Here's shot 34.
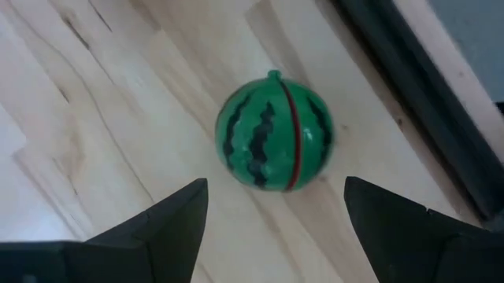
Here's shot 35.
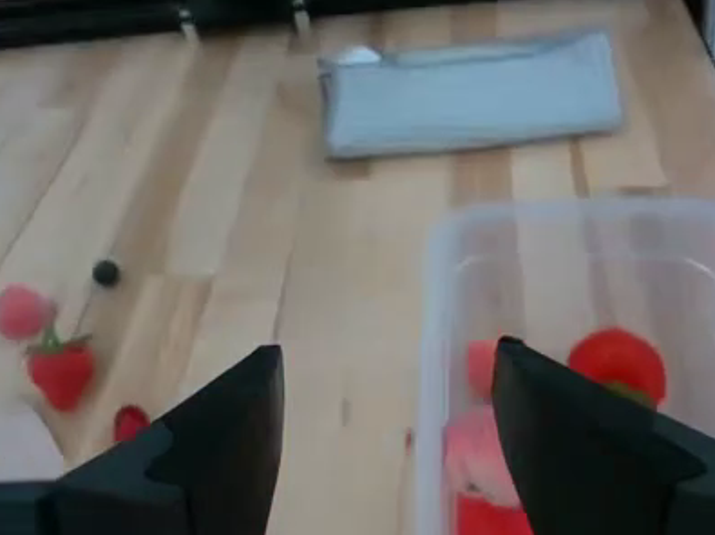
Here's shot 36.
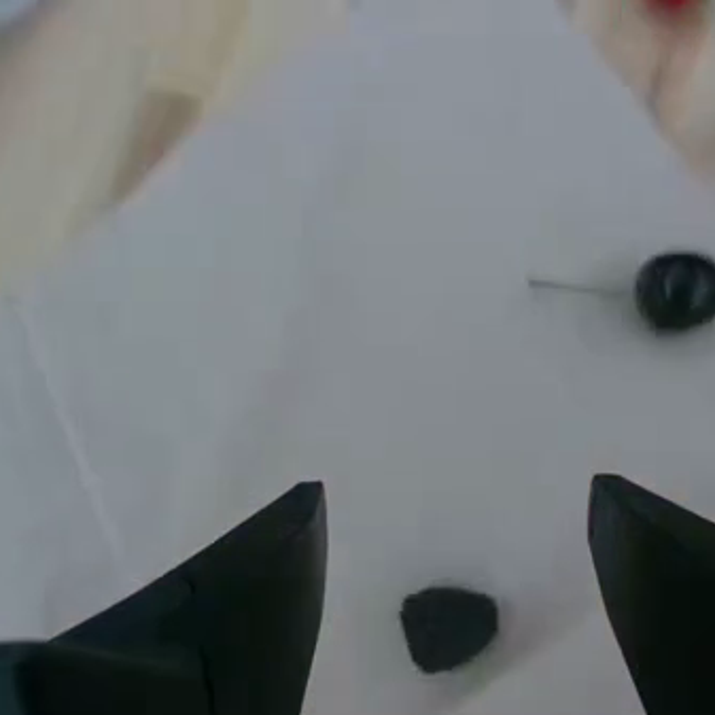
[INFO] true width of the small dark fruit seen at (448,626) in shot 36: 2.7 cm
